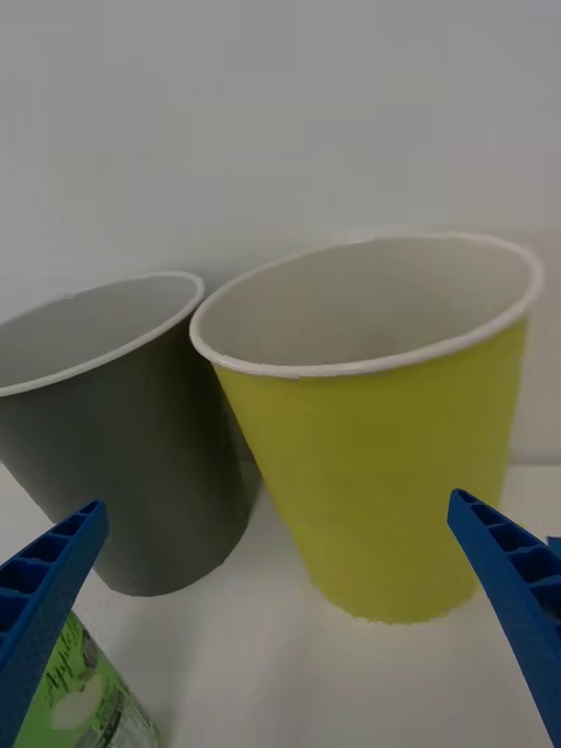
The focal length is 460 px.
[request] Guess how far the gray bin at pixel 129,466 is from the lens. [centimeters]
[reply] roughly 31.9cm
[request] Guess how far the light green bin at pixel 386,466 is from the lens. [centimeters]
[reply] roughly 23.8cm
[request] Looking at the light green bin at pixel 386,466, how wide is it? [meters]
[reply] roughly 0.177m
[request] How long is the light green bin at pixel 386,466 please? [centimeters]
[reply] roughly 27.3cm
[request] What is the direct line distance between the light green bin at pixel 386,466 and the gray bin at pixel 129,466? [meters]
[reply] roughly 0.180m
